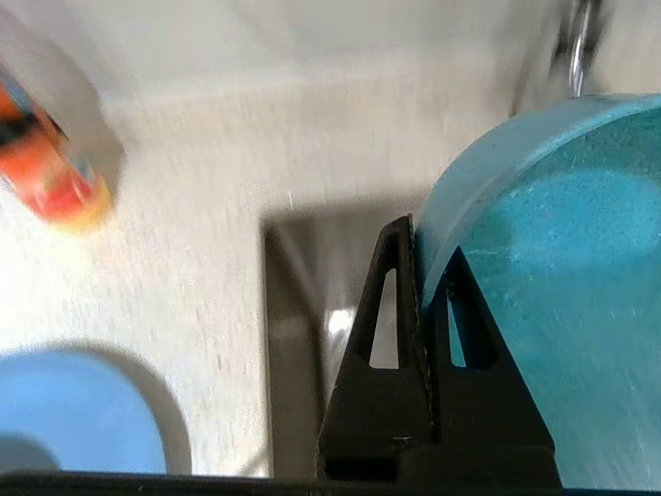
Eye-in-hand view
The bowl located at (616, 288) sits 14 cm from the camera.
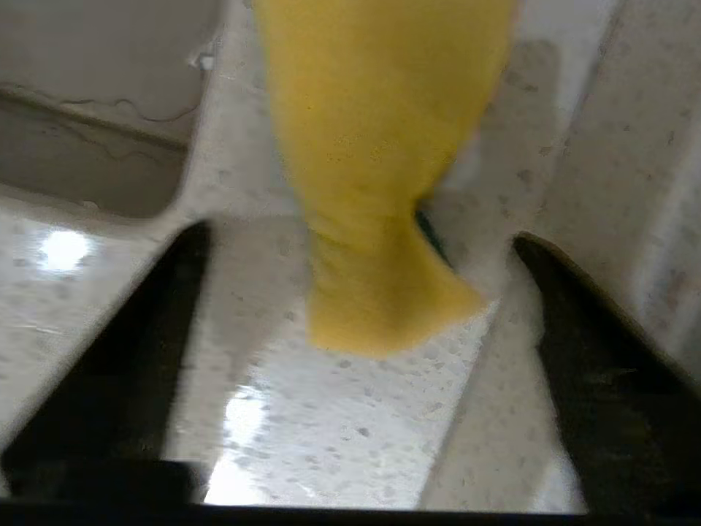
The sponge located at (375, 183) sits 11 cm from the camera.
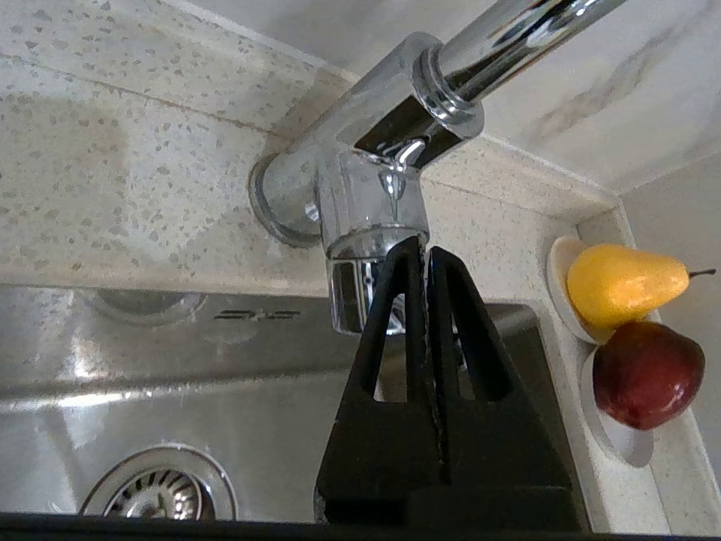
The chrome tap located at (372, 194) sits 20 cm from the camera.
